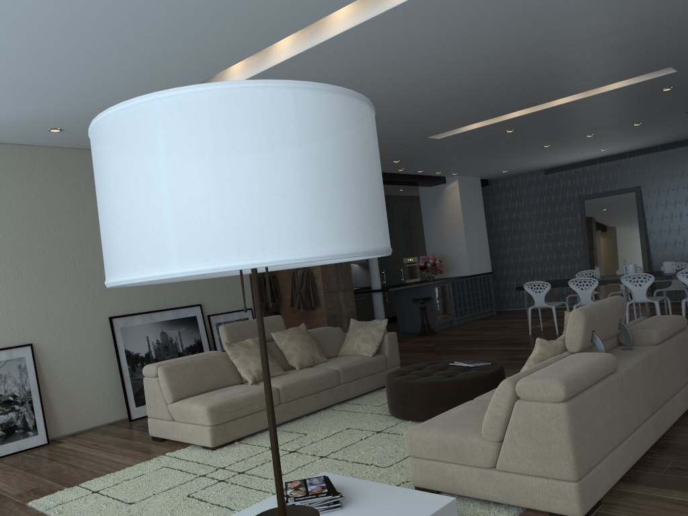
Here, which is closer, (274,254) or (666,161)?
(274,254)

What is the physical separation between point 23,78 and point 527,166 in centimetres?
994

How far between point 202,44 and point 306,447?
3.05m

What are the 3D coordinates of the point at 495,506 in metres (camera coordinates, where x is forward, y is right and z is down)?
(3.11, 0.79, 1.29)

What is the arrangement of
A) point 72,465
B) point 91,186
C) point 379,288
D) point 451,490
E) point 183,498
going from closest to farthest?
point 451,490, point 183,498, point 72,465, point 91,186, point 379,288

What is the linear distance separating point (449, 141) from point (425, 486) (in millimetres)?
6043

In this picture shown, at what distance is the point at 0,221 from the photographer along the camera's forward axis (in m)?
5.82

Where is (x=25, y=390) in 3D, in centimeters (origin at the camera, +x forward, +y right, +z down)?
(575, -308, 128)

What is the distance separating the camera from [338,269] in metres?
9.33

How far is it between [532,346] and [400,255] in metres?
6.35

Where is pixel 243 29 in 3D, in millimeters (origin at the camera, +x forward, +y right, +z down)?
(3938, -664, -1512)

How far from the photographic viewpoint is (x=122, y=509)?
3704 mm

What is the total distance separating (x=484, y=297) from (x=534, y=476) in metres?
9.91

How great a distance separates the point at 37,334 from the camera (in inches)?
235

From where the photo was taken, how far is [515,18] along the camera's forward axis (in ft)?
14.1

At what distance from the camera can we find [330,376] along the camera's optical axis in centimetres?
581

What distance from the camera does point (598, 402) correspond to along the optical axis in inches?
121

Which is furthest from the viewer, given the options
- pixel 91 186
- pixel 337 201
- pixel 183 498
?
pixel 91 186

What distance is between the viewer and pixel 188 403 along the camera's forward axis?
5006 mm

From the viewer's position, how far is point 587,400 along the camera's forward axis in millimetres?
2967

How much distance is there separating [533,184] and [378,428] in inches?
376

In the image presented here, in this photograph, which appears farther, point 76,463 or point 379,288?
point 379,288

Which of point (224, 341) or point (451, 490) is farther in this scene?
point (224, 341)
